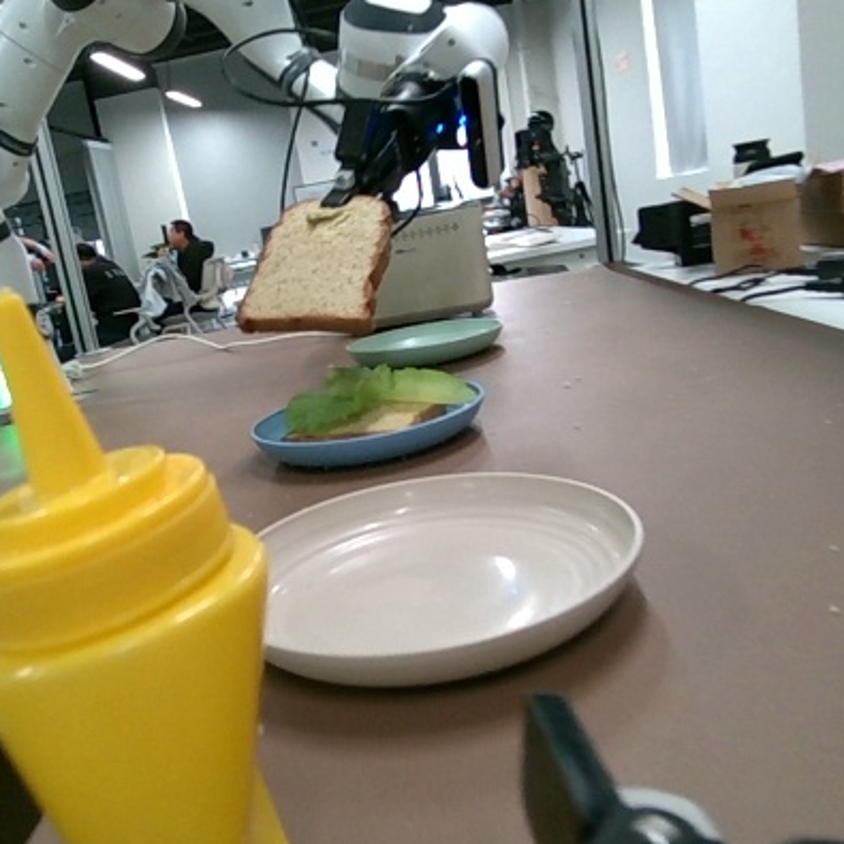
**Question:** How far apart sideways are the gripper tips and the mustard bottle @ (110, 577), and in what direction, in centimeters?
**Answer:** Approximately 1.9cm left.

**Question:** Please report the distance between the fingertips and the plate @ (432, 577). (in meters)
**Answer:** roughly 0.244m

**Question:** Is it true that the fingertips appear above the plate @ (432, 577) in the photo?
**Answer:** No.

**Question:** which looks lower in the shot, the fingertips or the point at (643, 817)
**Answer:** The point at (643, 817) is lower in the shot.

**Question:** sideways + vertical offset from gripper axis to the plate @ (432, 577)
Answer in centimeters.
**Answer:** Shift 5.4cm right and 4.9cm down.

